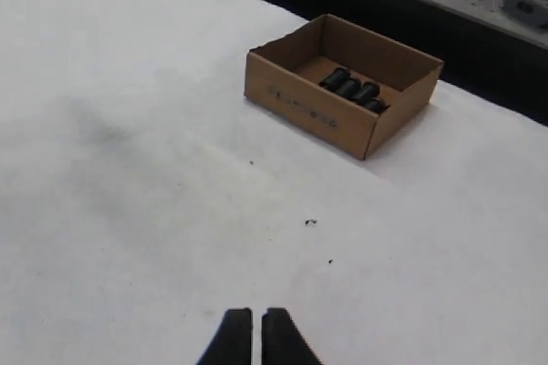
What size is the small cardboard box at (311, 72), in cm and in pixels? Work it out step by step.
Physical size ≈ 18.9 cm
Edges: (252, 48), (415, 116)
Apparent size = sqrt((415 - 252)^2 + (116 - 48)^2) = 177 px
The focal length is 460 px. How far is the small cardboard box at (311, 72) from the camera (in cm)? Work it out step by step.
Distance from the camera = focal length * physical size / apparent size = 460 * 18.9 / 177 = 49.1 cm
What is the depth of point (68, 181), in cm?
39.4
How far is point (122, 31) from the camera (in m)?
0.581
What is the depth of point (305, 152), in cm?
45.2
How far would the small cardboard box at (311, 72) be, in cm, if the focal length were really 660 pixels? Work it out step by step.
Distance from the camera = focal length * physical size / apparent size = 660 * 18.9 / 177 = 70.5 cm
